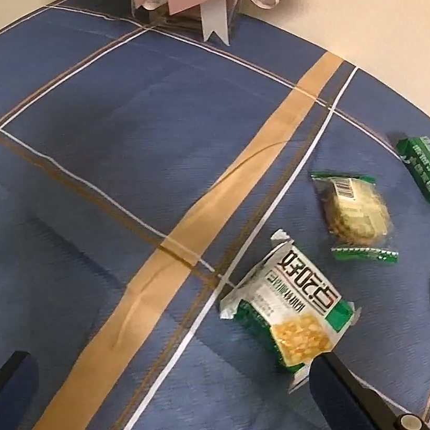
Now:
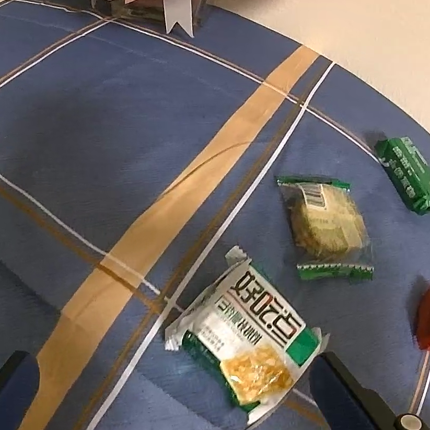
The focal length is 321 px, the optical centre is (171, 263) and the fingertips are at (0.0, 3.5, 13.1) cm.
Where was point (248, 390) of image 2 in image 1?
[294, 353]
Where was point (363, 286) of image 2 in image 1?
[389, 268]
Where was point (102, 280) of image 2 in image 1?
[163, 259]
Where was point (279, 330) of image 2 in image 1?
[319, 300]
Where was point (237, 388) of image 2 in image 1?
[285, 351]
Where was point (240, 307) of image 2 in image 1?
[286, 280]
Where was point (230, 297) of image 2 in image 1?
[277, 271]
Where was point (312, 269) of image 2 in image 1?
[344, 252]
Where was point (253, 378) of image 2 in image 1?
[298, 341]
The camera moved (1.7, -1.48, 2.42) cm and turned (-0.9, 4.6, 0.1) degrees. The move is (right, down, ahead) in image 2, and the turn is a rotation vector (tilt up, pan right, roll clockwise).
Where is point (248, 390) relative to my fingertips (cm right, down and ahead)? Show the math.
In image 1: (294, 353)
Lens distortion: large, but it mostly cancels out here
Corrected for the turn = (294, 353) rotated by (0.9, -4.6, -0.1) degrees = (265, 345)
Parallax in y = 345 − 390 = -45 px
Pixels from centre = 345 − 263 = 82 px
Depth = (focal length × move down − pixels from centre × move ahead) ÷ parallax = (321 × (-1.48) − 82 × 2.42) ÷ (-45) = (-475.08 − 198.44) ÷ (-45) = -673.52 ÷ (-45) = 15.0 cm
Right of the camera ≈ 3.9 cm
Down from the camera ≈ 6.4 cm
Offset = (right, down, depth) − fingertips = (3.9, 6.4, 15.0) − (0.0, 3.5, 13.1) = (3.9, 2.9, 1.9) cm
Between the fingers? no
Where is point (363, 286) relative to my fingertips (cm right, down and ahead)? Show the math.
In image 1: (389, 268)
Lens distortion: large, but it mostly cancels out here
Corrected for the turn = (389, 268) rotated by (0.9, -4.6, -0.1) degrees = (353, 262)
Parallax in y = 262 − 286 = -24 px
Pixels from centre = 262 − 263 = -1 px
Depth = (focal length × move down − pixels from centre × move ahead) ÷ parallax = (321 × (-1.48) − (-1) × 2.42) ÷ (-24) = (-475.08 − (-2.42)) ÷ (-24) = -472.66 ÷ (-24) = 19.7 cm
Right of the camera ≈ 13.5 cm
Down from the camera ≈ 1.6 cm
Offset = (right, down, depth) − fingertips = (13.5, 1.6, 19.7) − (0.0, 3.5, 13.1) = (13.5, -1.9, 6.6) cm
Between the fingers? no
